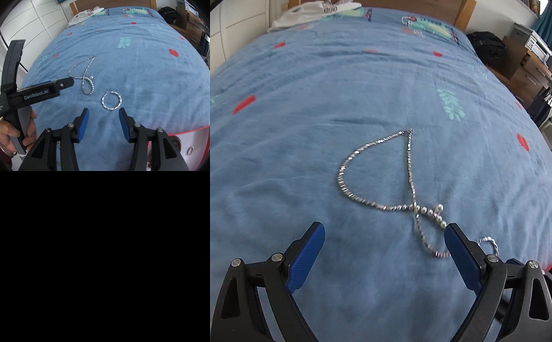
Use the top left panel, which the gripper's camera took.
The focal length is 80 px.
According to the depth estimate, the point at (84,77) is 21cm from the camera.
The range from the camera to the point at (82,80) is 21cm.
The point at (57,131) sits 7cm from the camera.
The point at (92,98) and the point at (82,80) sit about 7cm from each other.
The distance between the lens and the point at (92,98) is 17cm.
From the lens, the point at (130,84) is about 17cm away.
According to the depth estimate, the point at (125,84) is 17cm from the camera.
